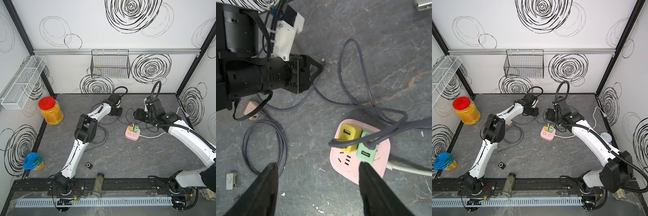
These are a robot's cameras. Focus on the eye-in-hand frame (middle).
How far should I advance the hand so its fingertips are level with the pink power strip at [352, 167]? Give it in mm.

110 mm

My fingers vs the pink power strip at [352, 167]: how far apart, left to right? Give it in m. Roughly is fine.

right 0.06 m

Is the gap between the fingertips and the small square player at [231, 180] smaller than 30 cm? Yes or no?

no

